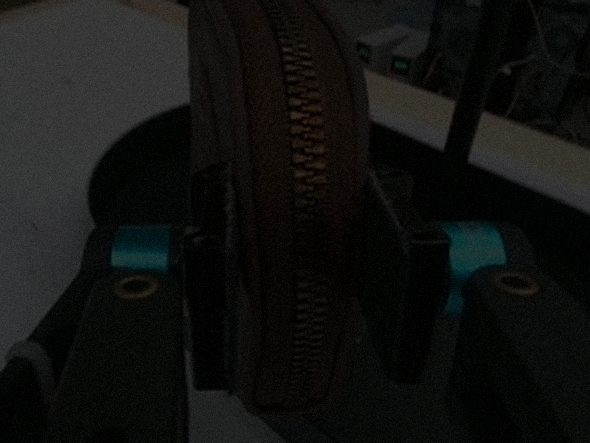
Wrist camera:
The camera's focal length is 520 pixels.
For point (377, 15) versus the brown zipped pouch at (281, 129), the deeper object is point (377, 15).
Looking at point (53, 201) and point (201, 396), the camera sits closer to point (201, 396).
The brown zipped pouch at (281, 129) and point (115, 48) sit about forty centimetres from each other.
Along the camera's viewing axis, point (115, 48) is forty-four centimetres out.
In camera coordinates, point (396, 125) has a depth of thirty-six centimetres.
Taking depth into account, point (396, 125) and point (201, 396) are twenty-four centimetres apart.
